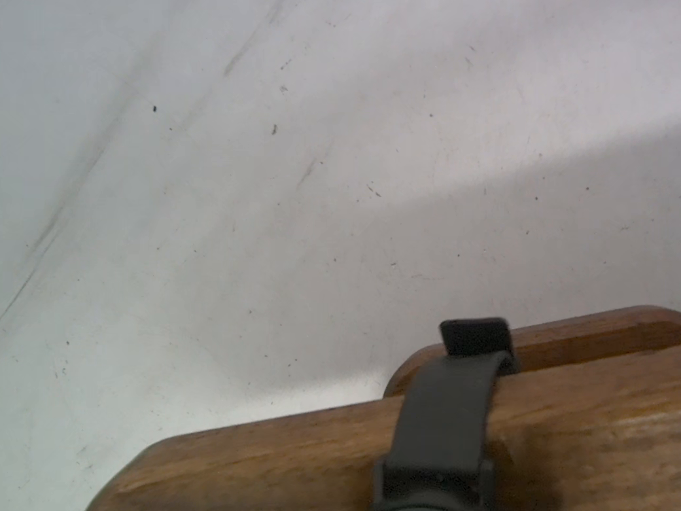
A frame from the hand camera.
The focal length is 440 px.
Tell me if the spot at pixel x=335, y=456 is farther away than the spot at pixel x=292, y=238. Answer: no
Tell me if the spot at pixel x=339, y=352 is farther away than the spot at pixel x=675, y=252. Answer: yes
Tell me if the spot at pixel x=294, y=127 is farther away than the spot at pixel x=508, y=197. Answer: yes
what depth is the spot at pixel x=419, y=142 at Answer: 17.2 cm
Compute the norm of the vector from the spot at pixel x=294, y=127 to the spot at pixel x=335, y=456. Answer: 12.9 cm
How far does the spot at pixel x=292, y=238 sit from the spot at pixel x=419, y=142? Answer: 6.3 cm
